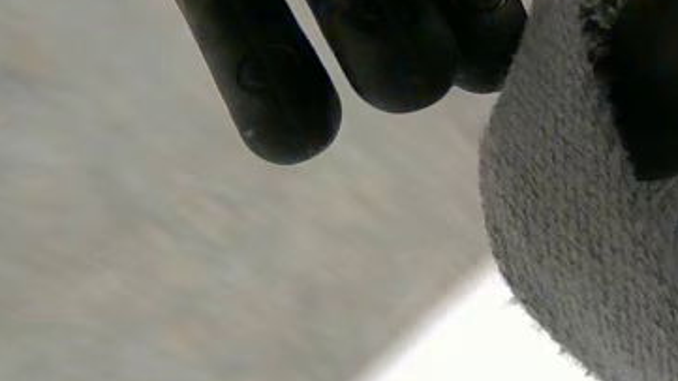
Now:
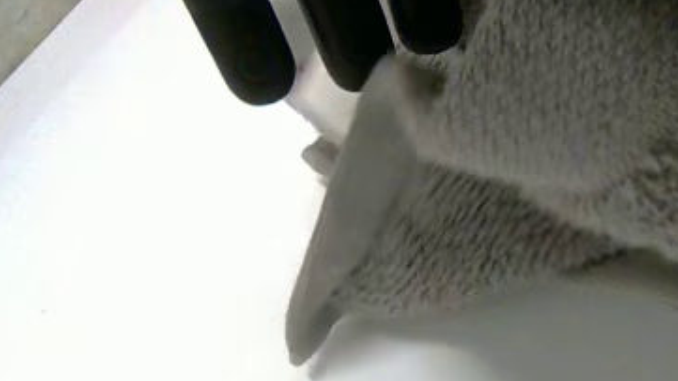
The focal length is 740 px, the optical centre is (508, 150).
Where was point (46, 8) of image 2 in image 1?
[430, 296]
